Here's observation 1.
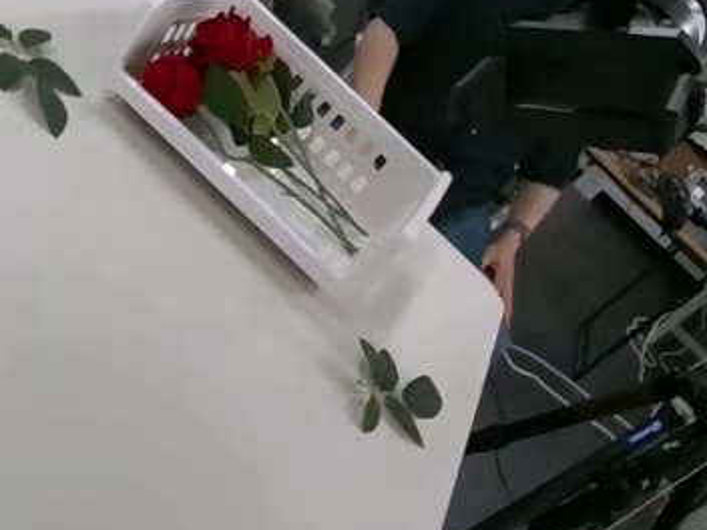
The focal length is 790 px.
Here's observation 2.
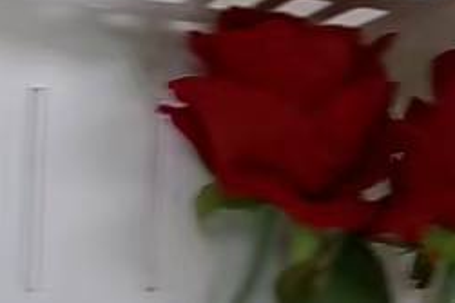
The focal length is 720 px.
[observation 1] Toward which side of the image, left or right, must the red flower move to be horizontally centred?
Right
